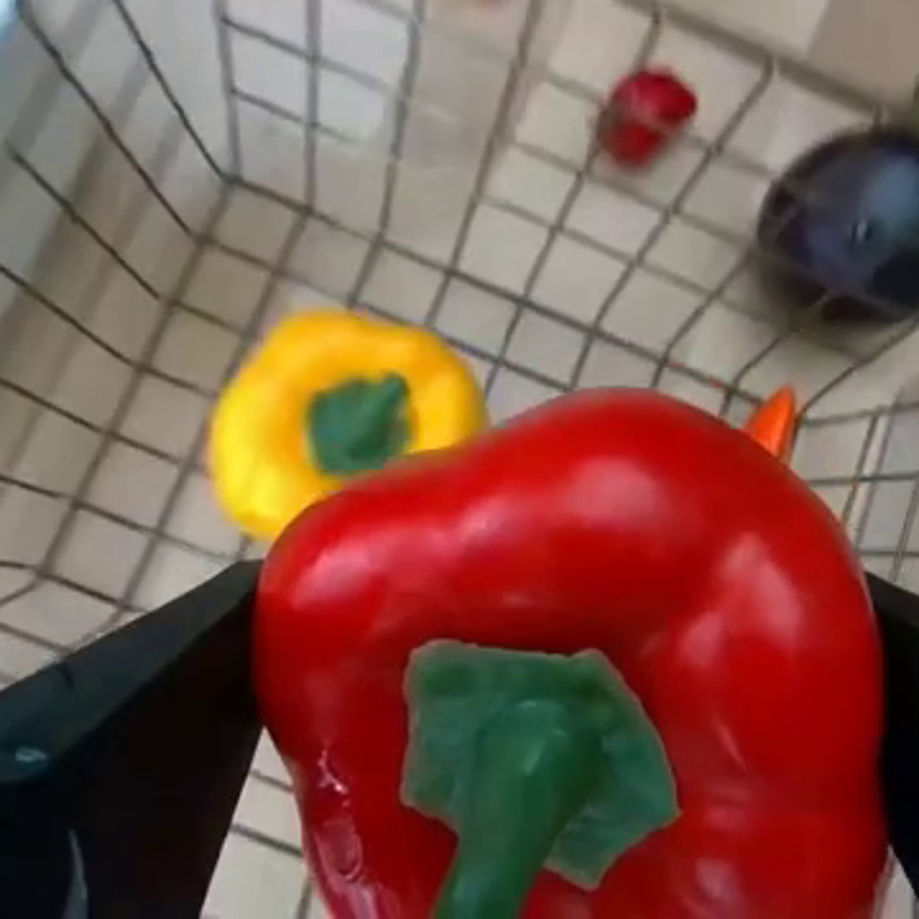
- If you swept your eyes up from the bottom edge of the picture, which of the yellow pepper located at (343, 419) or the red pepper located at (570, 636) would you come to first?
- The red pepper
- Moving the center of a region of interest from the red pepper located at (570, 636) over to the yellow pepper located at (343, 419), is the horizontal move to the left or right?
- Left
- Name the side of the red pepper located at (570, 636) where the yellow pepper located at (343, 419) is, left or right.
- Left
